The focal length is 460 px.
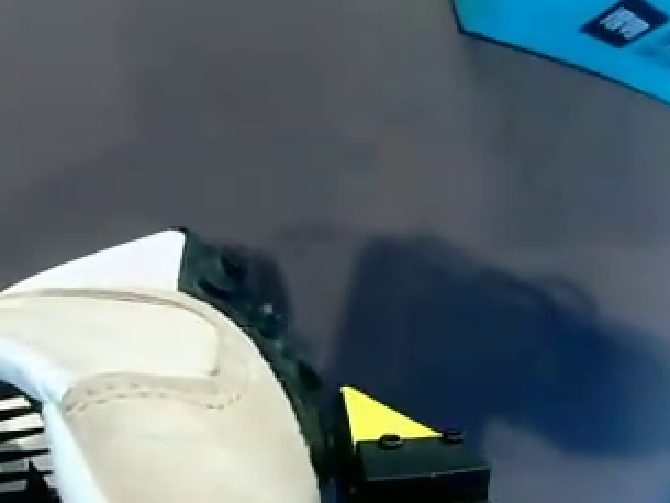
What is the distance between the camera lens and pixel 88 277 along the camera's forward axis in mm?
102

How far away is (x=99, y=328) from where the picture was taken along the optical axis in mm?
74

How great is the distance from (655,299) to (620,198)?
0.310ft

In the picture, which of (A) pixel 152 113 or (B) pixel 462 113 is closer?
(A) pixel 152 113

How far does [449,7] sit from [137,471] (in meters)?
0.319

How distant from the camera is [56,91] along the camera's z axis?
19.0 centimetres

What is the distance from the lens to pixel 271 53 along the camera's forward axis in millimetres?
231

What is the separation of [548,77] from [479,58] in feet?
0.221

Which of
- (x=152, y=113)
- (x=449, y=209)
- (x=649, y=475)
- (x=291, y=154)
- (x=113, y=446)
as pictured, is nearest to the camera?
(x=113, y=446)

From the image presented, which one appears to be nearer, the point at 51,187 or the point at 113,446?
the point at 113,446

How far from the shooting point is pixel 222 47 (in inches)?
8.76

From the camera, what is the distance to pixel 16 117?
0.181m

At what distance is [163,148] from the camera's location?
20.7cm

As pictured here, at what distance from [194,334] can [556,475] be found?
0.292 meters

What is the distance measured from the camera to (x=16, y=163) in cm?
18.0

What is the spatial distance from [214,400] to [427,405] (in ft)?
0.621

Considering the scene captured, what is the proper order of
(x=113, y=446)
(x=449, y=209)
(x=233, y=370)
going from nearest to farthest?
(x=113, y=446) → (x=233, y=370) → (x=449, y=209)

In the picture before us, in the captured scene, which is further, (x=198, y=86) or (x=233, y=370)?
(x=198, y=86)

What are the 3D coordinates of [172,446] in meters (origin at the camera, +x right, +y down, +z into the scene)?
(-0.023, 0.029, 0.061)

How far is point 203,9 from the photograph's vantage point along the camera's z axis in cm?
22.1

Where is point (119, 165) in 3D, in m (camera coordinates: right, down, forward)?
(-0.101, -0.040, 0.198)

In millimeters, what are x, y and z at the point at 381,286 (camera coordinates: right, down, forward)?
(24, 18, 237)

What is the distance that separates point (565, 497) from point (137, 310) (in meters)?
0.322
